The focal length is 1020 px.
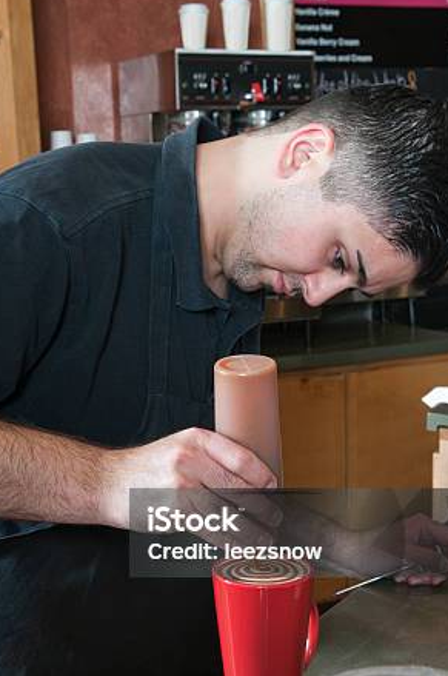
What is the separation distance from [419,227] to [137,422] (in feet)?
1.31

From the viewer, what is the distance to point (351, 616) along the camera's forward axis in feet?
3.88

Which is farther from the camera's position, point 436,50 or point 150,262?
point 436,50

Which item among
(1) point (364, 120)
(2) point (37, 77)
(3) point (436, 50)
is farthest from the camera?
(3) point (436, 50)

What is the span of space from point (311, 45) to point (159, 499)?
8.90ft

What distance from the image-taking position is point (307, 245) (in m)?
1.22

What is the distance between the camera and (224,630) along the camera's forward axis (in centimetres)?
86

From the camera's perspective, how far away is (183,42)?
3029mm

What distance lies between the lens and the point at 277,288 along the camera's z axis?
1.29m

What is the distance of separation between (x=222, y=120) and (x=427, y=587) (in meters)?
1.89

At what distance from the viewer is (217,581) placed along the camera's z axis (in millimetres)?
846

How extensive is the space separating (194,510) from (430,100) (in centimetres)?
55

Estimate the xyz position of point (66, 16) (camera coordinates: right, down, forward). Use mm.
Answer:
(-466, -953, 3042)

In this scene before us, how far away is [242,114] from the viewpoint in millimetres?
2940

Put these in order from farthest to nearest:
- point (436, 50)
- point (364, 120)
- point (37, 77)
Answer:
point (436, 50) > point (37, 77) > point (364, 120)

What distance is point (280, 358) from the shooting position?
9.64 feet

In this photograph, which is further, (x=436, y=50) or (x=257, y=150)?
(x=436, y=50)

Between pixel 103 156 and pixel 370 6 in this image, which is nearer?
pixel 103 156

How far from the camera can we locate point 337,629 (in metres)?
1.15

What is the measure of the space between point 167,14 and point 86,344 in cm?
225

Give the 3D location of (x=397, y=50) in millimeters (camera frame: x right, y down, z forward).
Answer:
(602, -996, 3572)

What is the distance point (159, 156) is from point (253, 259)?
0.58ft

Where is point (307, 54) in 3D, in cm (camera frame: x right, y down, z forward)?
(24, -83, 302)
